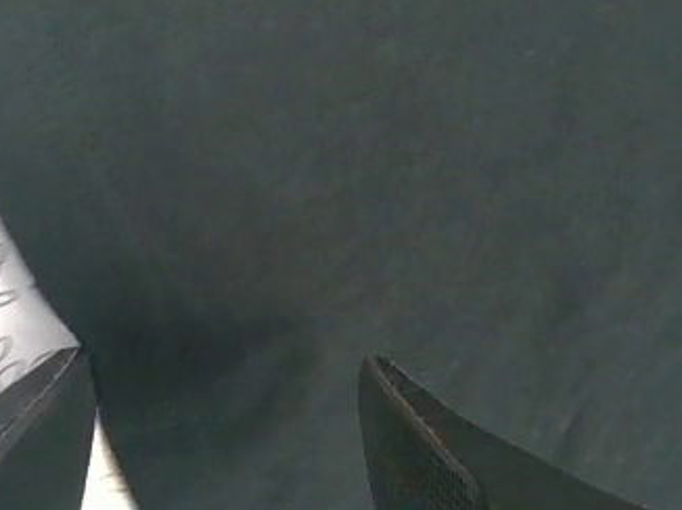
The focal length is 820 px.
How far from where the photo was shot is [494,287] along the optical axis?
192 mm

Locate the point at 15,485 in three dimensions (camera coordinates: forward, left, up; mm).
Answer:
(94, 39, -28)

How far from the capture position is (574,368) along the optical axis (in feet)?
0.703

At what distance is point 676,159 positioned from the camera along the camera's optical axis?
0.209 metres

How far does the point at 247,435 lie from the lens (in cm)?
17.1

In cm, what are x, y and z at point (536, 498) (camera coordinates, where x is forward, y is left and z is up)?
(8.4, -1.9, -2.4)

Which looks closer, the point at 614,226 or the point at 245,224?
the point at 245,224

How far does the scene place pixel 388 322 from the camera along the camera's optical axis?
18.0cm

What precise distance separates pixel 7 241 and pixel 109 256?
0.061 feet

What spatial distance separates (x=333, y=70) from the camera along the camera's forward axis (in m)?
0.156

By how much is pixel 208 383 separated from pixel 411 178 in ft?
0.192

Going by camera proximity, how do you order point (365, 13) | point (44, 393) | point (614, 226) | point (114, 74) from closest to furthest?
point (44, 393) < point (114, 74) < point (365, 13) < point (614, 226)

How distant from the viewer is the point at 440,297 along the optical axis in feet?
0.608

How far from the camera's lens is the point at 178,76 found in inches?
5.55

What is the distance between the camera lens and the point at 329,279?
169 mm

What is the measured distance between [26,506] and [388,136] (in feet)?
0.328

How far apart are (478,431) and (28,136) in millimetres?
84

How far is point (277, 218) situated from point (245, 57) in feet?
0.102

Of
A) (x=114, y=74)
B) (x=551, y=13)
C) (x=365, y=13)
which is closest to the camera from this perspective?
(x=114, y=74)

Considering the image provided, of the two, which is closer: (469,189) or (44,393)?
(44,393)

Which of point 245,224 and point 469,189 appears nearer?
point 245,224

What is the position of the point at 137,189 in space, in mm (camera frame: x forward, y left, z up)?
(143, 36, 12)

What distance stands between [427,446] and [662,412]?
15.9 centimetres
